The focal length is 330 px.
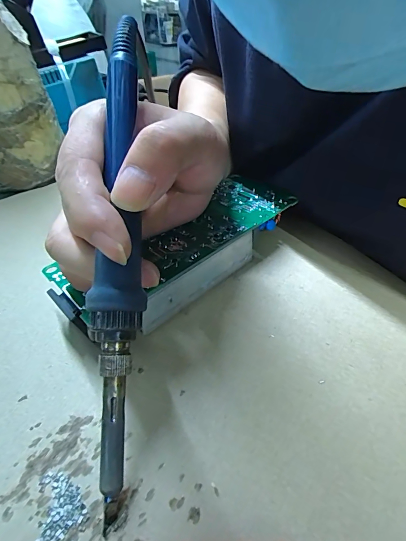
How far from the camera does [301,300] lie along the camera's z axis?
0.657ft

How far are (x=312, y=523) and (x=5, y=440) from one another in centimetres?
13.2

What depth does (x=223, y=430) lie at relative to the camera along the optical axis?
14.5cm

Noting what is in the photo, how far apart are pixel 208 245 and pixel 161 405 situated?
93mm

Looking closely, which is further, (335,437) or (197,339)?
(197,339)

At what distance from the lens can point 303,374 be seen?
0.537 feet

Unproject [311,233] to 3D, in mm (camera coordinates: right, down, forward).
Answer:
(78, -27, 241)

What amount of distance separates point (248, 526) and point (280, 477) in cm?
2.1

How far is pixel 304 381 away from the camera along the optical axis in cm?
16.1

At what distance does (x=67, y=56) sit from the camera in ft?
1.377

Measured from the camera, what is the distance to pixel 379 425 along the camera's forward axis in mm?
143

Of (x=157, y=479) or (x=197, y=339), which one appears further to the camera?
(x=197, y=339)

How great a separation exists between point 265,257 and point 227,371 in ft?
0.314

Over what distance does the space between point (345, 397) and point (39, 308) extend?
0.597ft

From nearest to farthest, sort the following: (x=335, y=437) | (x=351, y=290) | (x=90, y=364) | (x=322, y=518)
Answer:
(x=322, y=518), (x=335, y=437), (x=90, y=364), (x=351, y=290)

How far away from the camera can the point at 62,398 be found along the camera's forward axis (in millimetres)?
164

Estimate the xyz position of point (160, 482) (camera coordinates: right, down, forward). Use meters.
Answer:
(-0.017, 0.084, 0.133)

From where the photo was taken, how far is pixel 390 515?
120 millimetres

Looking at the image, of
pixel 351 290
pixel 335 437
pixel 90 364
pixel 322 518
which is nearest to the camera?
pixel 322 518

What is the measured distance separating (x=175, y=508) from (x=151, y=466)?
0.018 m

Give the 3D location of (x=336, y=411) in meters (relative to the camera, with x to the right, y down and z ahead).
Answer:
(0.060, 0.063, 0.149)

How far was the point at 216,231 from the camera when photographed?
0.691 feet

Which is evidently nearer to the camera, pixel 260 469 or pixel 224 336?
pixel 260 469
